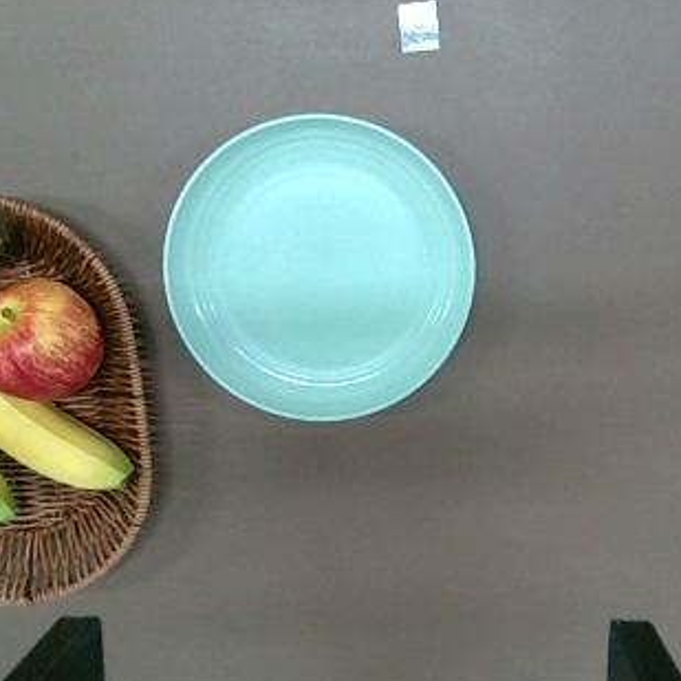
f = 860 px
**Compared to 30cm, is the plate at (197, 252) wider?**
no

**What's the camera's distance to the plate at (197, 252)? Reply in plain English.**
It's roughly 55.5cm from the lens.

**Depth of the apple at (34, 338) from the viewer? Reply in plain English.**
50.0cm.

